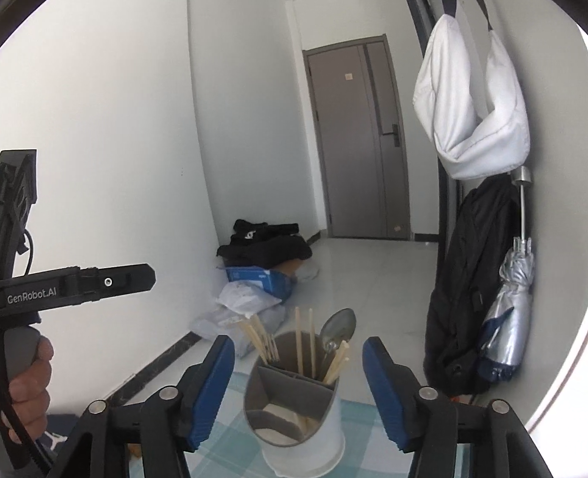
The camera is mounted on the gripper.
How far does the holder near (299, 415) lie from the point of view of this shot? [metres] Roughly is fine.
0.3
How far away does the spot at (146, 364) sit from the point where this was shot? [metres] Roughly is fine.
1.0
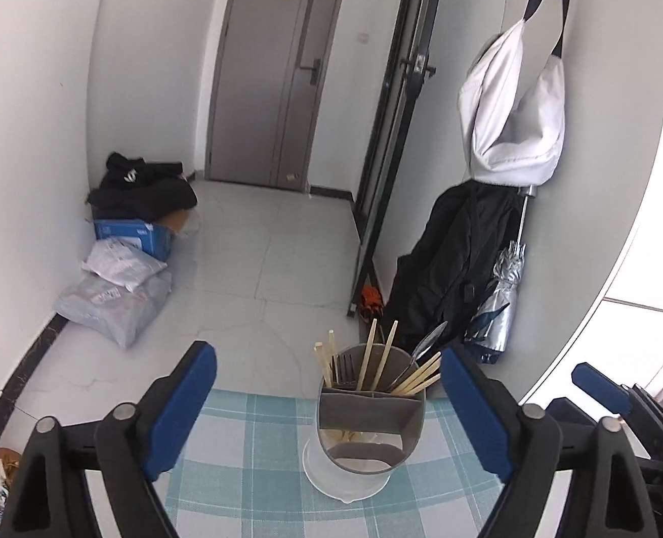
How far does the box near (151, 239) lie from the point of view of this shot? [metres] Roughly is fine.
1.1
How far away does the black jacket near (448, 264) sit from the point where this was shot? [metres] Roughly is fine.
0.5
